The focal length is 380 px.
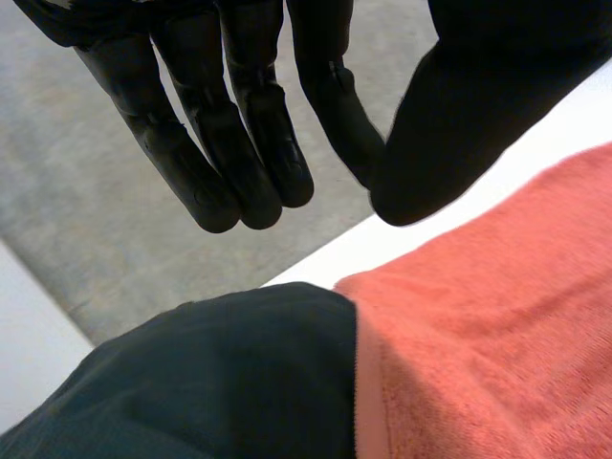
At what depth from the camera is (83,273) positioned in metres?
0.555

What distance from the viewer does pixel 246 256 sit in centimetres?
63.1

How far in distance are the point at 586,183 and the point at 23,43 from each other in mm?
689

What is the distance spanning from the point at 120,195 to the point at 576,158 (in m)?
0.590

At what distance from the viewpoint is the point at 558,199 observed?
37.2cm

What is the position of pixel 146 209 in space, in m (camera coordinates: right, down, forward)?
(-0.242, -0.034, 0.566)

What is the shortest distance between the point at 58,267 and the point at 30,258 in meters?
0.038

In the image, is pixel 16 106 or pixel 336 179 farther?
pixel 336 179

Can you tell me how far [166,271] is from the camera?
1.939 ft

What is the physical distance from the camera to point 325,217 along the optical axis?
668mm

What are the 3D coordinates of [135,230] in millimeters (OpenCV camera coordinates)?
(-260, -3, 566)

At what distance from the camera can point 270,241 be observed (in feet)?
2.100

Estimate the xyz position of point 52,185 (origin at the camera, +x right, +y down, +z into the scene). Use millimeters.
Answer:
(-359, -67, 524)

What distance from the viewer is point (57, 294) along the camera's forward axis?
1.798 feet

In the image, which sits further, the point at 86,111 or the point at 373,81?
the point at 373,81

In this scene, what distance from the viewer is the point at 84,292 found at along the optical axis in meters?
0.559

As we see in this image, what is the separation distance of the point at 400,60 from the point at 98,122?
53.4 cm

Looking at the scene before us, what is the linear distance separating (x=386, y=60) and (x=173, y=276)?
545 millimetres

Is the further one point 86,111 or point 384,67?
point 384,67

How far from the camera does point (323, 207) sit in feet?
2.177

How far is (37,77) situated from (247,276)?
40.9cm
